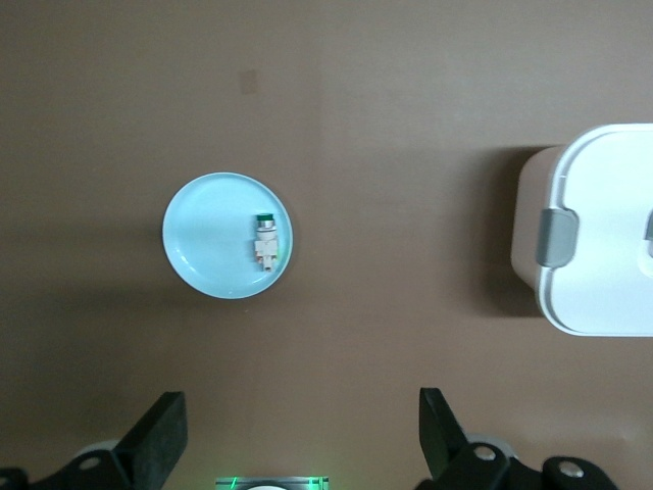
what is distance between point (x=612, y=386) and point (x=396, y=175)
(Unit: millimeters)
Best guess: 503 mm.

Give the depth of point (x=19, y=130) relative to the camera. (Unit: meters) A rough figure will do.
Approximately 0.55 m.

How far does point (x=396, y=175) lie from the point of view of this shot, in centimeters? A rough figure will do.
The depth is 56 cm.

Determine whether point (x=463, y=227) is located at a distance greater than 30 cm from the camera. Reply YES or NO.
YES

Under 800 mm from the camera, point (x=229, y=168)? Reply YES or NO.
YES

